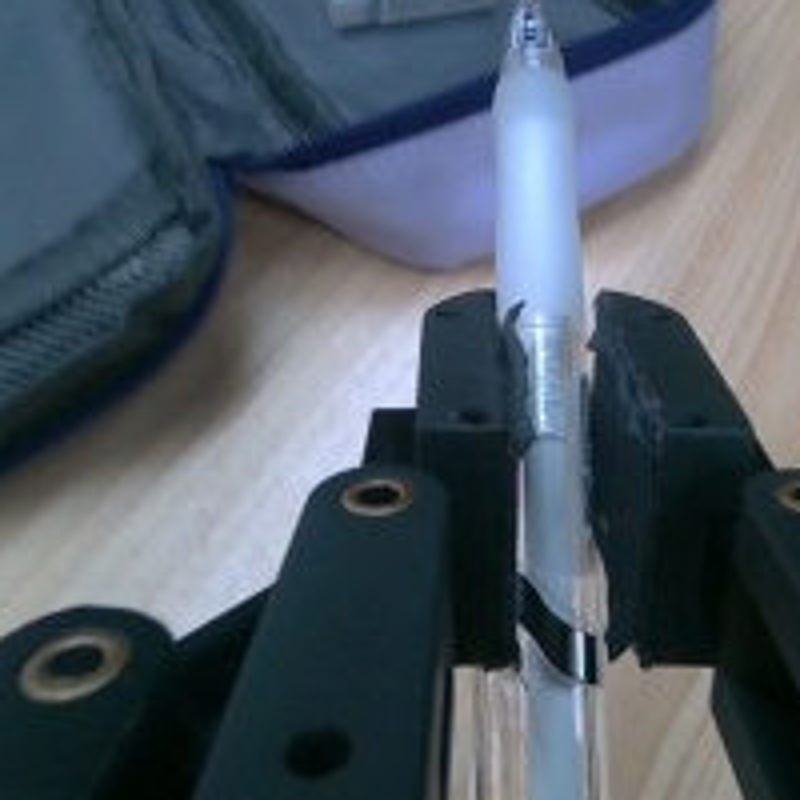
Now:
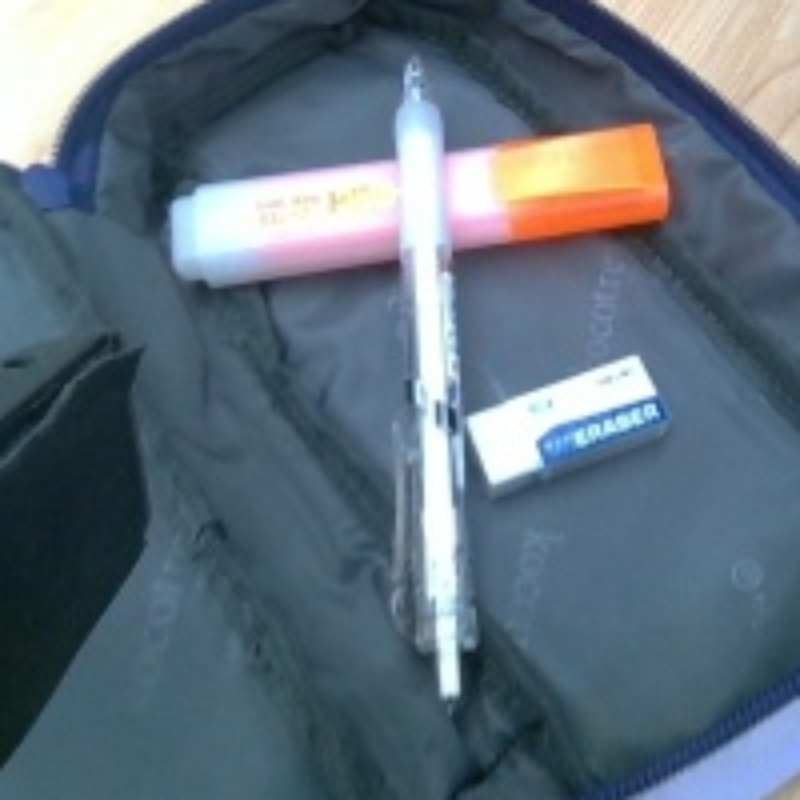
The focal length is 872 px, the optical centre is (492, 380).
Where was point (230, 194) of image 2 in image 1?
out of view
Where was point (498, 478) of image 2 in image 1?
out of view
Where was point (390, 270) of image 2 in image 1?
out of view
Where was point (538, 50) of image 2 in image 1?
out of view
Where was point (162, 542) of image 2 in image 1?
out of view
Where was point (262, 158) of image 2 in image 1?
out of view
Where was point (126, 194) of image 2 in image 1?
out of view
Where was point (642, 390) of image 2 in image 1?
out of view
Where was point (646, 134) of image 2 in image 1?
out of view
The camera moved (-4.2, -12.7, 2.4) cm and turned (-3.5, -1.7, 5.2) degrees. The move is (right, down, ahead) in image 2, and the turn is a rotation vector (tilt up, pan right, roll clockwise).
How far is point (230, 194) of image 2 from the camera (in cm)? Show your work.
Match in image 1: out of view, so can't triangulate
Depth ≈ 20.9 cm
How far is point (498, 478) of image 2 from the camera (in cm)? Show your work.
Match in image 1: out of view, so can't triangulate
Depth ≈ 18.8 cm
